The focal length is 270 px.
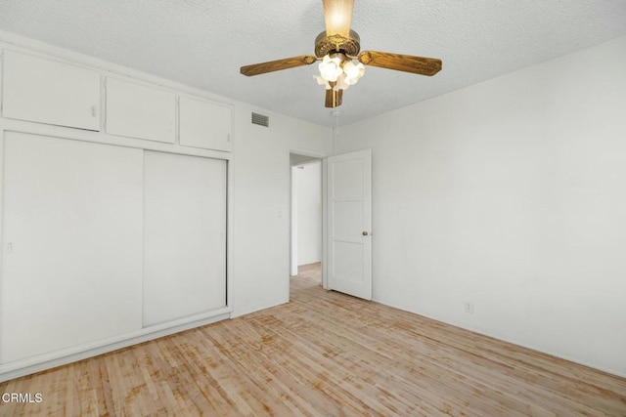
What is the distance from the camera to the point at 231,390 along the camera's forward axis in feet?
6.61

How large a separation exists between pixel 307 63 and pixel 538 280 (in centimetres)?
276

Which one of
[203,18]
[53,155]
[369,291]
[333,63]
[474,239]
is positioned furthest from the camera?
[369,291]

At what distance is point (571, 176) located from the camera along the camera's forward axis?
2363mm

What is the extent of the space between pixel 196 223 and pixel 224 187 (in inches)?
21.8

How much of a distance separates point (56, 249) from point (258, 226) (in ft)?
6.41

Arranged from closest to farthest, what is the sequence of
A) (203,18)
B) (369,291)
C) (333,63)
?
(333,63), (203,18), (369,291)

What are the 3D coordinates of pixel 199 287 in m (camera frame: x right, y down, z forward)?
(-1.31, 0.91, 3.15)

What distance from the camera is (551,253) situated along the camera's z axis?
2.46 m

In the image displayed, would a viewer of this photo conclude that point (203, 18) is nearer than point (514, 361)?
Yes

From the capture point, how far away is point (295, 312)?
353 centimetres

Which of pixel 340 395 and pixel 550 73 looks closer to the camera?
pixel 340 395

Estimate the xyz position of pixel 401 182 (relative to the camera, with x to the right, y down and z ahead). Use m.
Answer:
(1.17, -0.35, 3.63)

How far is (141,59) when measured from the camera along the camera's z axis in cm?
247

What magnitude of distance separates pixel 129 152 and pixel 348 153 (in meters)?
2.76

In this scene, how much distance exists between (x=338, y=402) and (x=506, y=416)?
1060mm

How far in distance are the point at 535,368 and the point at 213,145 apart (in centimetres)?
374

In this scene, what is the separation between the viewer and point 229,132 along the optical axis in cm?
333

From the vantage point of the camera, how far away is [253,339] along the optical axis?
110 inches

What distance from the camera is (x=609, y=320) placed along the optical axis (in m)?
2.19

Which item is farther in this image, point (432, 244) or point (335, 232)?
point (335, 232)

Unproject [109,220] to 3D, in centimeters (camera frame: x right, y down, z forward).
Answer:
(-188, 11, 254)

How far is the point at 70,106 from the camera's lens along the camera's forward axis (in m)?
2.33
